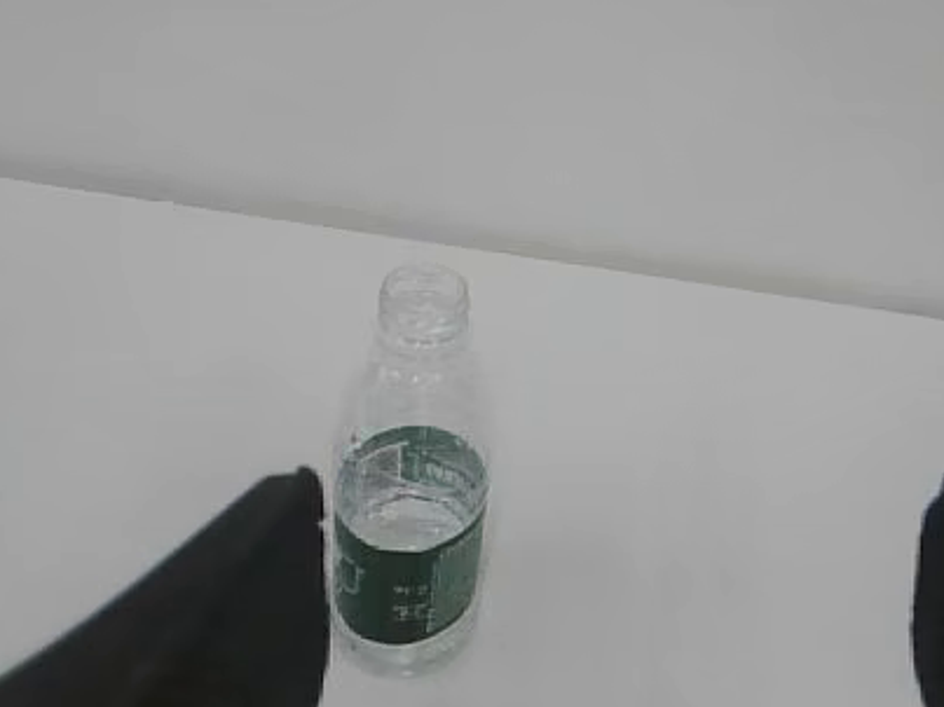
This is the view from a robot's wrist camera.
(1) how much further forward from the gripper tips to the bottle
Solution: 0.245 meters
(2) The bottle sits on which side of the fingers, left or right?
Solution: Left
